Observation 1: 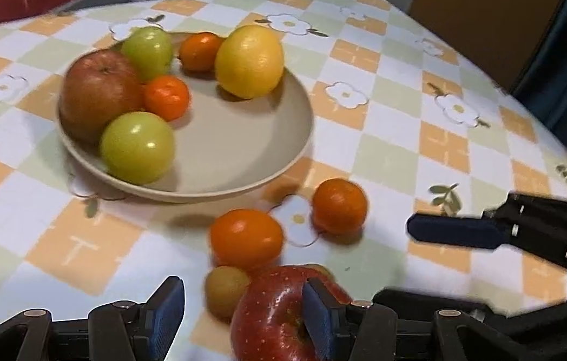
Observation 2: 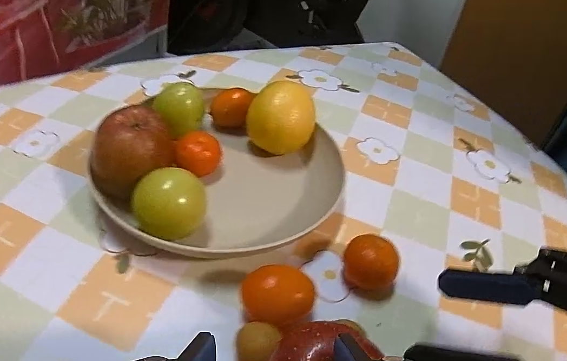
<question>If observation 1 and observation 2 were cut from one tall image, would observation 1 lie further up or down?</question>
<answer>down</answer>
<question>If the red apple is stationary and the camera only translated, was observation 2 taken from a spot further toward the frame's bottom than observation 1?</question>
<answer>no</answer>
